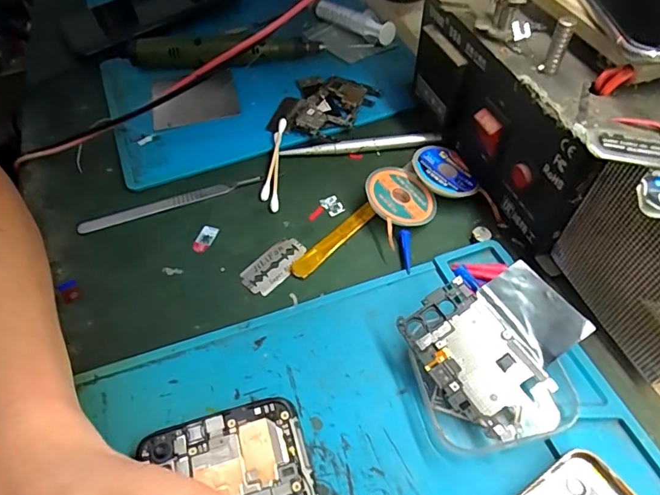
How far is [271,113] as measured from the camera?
359mm

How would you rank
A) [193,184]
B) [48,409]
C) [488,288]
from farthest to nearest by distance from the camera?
[193,184] > [488,288] > [48,409]

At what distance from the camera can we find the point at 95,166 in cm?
32.5

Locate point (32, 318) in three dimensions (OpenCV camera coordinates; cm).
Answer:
(-13.3, 3.2, 20.8)

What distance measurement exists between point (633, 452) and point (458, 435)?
0.245ft

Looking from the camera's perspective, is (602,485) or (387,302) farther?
(387,302)

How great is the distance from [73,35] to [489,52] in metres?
0.639

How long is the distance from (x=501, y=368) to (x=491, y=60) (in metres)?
0.158

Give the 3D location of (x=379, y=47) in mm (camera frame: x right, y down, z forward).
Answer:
(40, -164, 390)

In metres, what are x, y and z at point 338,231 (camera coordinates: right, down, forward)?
(0.005, -0.010, 0.289)

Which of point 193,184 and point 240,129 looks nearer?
point 193,184

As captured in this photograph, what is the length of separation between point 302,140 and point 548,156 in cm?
16.5

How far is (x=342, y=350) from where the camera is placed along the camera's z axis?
0.242 meters

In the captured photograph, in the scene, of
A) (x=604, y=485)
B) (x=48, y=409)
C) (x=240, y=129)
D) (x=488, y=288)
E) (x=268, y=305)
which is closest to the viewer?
(x=48, y=409)

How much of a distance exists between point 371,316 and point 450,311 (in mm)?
43

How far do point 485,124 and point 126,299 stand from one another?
0.731 feet

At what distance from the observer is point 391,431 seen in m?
0.217

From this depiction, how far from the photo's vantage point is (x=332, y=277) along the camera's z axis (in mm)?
270

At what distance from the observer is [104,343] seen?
0.248 metres

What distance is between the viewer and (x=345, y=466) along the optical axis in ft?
0.684

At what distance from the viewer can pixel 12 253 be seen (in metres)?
0.226

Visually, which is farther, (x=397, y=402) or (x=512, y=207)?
(x=512, y=207)

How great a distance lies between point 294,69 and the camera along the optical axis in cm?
38.8
